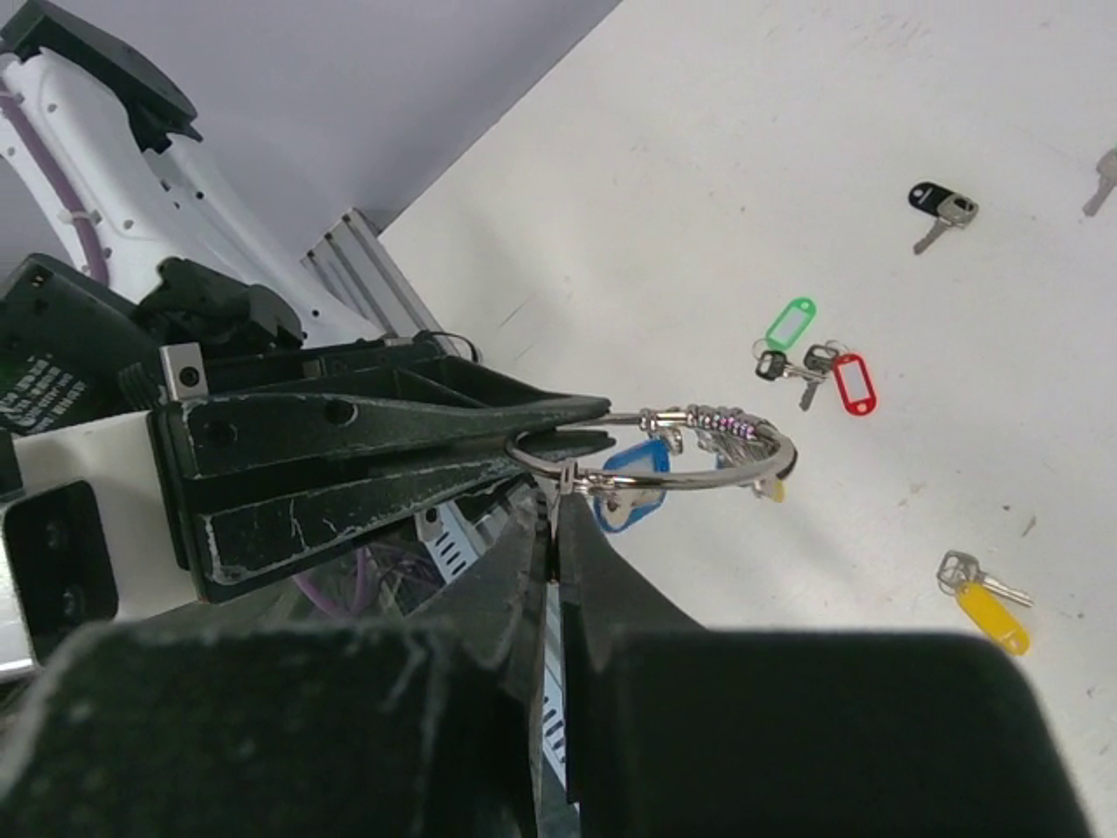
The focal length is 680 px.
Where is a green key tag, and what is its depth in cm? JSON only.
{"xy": [793, 322], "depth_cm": 52.8}
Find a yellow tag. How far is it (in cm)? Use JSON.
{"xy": [979, 603], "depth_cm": 41.9}
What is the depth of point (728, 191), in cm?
58.6
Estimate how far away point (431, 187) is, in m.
0.73
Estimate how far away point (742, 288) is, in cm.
55.4
